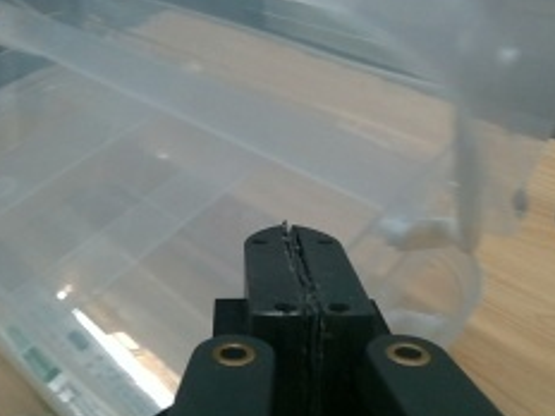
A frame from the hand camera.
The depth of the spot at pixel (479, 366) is 295 mm.
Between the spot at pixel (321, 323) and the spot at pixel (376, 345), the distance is 10 mm.
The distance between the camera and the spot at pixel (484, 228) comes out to 362 mm.
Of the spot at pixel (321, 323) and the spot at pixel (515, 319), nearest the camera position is the spot at pixel (321, 323).
